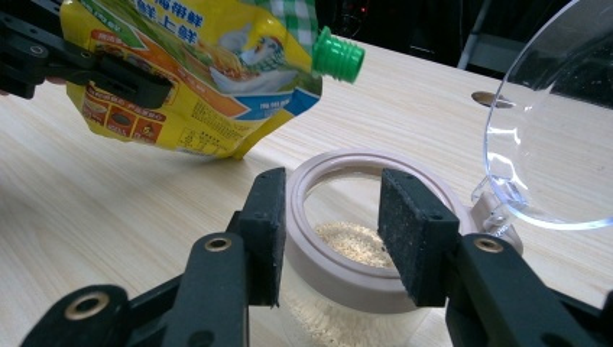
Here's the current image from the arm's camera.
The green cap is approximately 19 millimeters in width.
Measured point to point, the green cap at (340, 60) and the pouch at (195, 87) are 97 millimeters apart.
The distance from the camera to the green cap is 168 millimeters.
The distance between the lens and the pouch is 203 millimeters.
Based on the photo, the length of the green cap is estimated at 27 millimeters.
